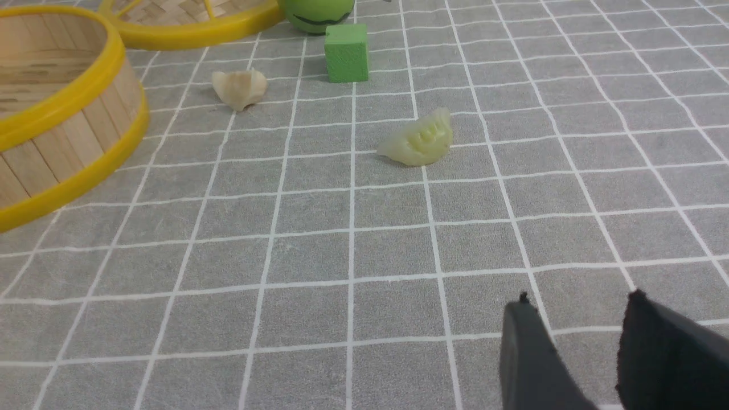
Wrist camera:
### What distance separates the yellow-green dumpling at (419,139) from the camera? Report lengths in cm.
35.2

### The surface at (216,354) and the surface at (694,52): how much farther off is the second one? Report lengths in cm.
18.7

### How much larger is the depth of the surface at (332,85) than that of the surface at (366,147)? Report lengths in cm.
7.1

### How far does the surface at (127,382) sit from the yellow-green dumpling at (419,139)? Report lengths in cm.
22.4

